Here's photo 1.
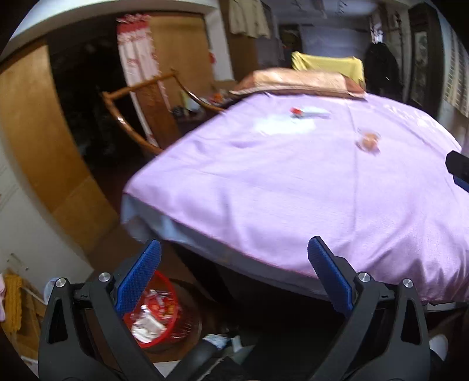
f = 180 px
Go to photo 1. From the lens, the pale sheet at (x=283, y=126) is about 40.1 centimetres away.
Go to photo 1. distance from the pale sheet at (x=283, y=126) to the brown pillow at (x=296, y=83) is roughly 39.0 centimetres
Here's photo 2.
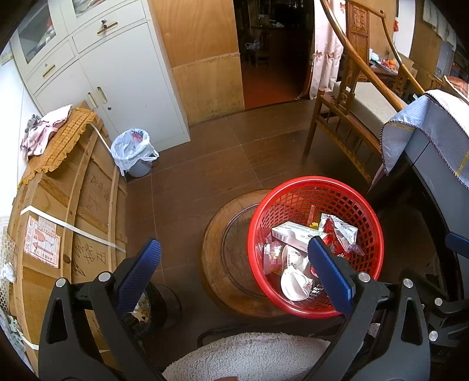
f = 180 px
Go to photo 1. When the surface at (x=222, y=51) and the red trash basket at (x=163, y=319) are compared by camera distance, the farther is the surface at (x=222, y=51).
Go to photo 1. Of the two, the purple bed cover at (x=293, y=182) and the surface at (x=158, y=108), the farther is the surface at (x=158, y=108).
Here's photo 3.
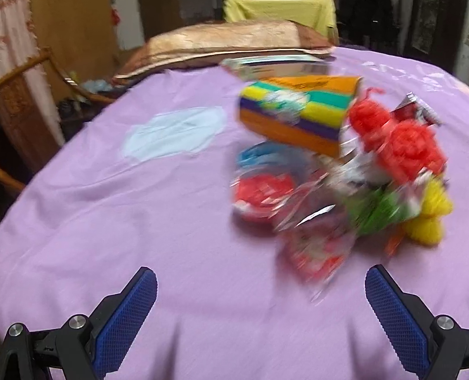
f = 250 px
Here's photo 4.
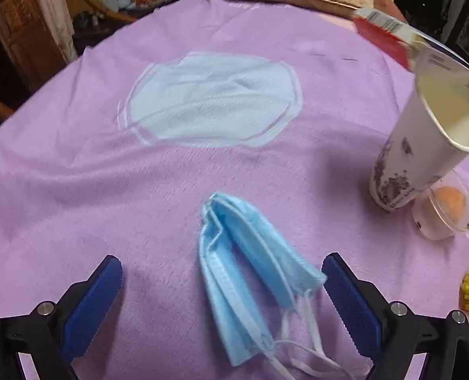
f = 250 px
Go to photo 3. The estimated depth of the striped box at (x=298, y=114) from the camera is 16.9 centimetres.
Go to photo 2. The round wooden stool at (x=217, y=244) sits 40.4 centimetres from the camera.
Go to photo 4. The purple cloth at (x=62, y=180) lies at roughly 13.8 centimetres from the camera.
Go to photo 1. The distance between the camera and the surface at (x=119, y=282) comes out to 6.1 centimetres.
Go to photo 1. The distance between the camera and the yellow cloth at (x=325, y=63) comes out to 101.1 centimetres.
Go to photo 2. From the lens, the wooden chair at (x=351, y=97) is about 52.0 centimetres away.
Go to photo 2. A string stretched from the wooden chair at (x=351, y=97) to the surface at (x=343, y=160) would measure 54.7 centimetres.
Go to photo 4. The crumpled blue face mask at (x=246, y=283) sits 11.7 centimetres from the camera.
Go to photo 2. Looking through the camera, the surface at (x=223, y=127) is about 125.4 centimetres away.
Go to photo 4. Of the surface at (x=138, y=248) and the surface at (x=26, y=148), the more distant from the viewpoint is the surface at (x=26, y=148).
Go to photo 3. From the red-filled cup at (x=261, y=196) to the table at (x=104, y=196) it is 17.8 centimetres.
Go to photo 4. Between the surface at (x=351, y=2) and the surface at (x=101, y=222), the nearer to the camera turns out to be the surface at (x=101, y=222).
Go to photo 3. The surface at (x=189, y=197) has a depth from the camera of 24.2 centimetres.
